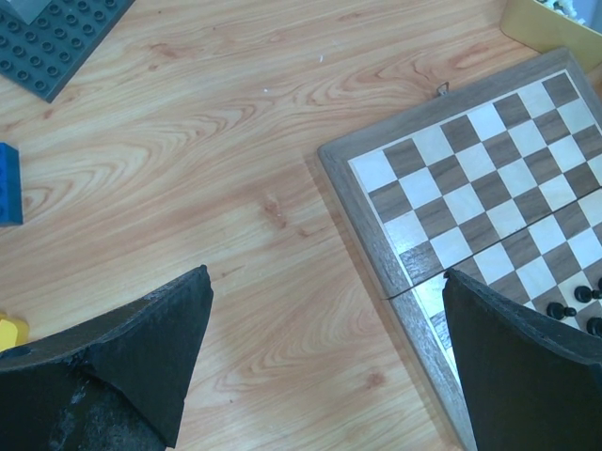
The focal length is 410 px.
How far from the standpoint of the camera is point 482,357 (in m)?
0.11

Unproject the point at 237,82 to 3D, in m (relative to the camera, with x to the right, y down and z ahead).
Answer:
(-0.058, -0.133, 0.384)

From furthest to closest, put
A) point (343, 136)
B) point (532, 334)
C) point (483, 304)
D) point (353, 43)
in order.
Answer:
1. point (353, 43)
2. point (343, 136)
3. point (483, 304)
4. point (532, 334)

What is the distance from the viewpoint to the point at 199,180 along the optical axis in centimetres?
36.4

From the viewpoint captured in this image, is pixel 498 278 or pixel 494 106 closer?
pixel 498 278

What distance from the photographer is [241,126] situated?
0.38 metres

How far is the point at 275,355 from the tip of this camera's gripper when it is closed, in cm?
21.6

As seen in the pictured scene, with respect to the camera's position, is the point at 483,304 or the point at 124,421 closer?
the point at 124,421

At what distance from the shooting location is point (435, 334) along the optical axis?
331mm

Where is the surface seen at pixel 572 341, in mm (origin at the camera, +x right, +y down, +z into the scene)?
(57, 24, 80)

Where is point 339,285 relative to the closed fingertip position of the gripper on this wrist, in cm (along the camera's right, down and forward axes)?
(2.4, 3.4, 20.9)

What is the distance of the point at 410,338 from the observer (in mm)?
330

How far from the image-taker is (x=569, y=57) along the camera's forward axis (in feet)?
1.29

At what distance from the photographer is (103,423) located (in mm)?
81

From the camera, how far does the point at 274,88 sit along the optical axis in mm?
386

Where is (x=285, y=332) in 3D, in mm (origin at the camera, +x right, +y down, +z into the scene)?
(-13, 91, 347)

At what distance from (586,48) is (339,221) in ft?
1.02

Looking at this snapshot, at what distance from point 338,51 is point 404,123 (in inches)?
4.06

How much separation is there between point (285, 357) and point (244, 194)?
0.478 ft

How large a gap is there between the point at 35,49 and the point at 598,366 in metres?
0.44

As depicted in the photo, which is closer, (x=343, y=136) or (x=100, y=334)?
(x=100, y=334)

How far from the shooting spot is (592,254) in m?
0.36

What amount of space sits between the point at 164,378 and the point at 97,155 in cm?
30.4

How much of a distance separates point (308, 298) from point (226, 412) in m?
0.11

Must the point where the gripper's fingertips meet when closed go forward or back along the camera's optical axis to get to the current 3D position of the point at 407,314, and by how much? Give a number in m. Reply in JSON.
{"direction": "forward", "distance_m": 0.183}

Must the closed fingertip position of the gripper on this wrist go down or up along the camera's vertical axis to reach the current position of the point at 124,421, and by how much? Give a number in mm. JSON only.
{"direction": "down", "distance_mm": 23}

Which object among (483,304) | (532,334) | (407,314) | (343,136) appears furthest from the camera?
(343,136)
